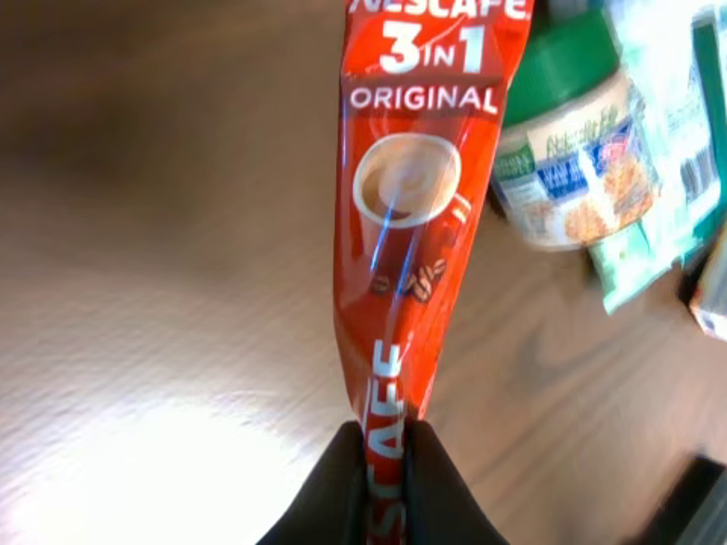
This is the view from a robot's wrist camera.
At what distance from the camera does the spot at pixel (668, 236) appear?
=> roughly 287 millimeters
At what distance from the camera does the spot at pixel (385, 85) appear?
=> roughly 75 millimeters
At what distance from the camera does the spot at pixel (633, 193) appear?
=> roughly 194 millimeters
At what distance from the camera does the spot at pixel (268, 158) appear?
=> roughly 189 millimeters
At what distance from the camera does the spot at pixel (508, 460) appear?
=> roughly 268 millimeters
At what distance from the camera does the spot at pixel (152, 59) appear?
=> roughly 167 millimeters
